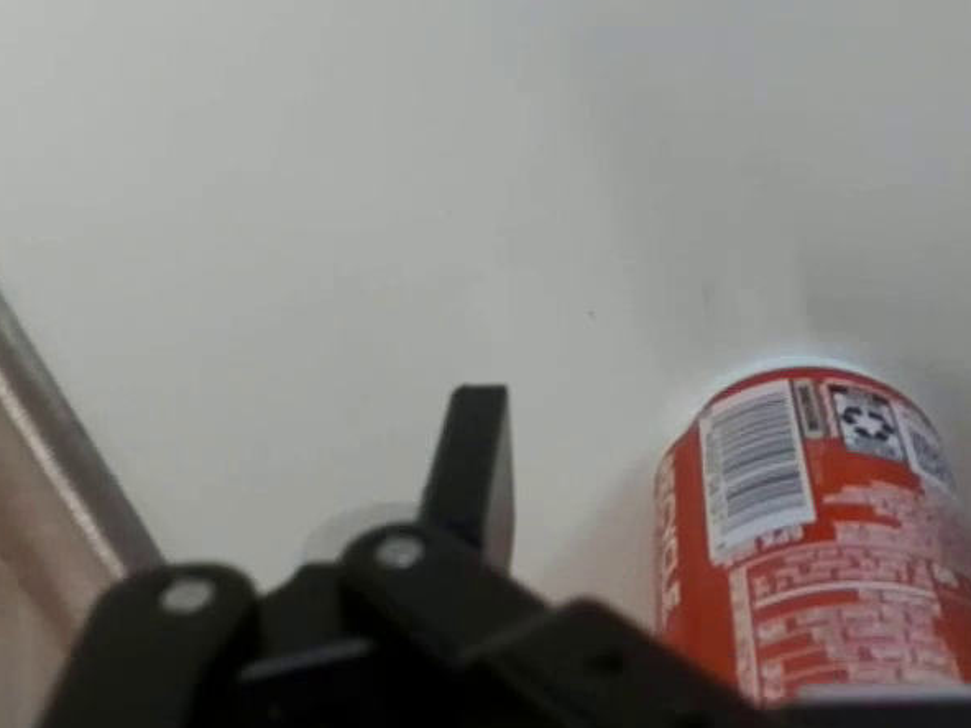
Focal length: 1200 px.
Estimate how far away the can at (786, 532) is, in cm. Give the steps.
Actual span ≈ 5.2 cm
Edge pixels: (654, 544), (965, 518)
Span in the image = √((965 - 654)² + (544 - 518)²) = 312 px
Distance from the camera = focal length · actual span / span in the image = 1200 · 5.2 / 312 = 20.0 cm
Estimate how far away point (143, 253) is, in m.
0.22
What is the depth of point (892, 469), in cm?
19.9
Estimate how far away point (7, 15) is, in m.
0.20
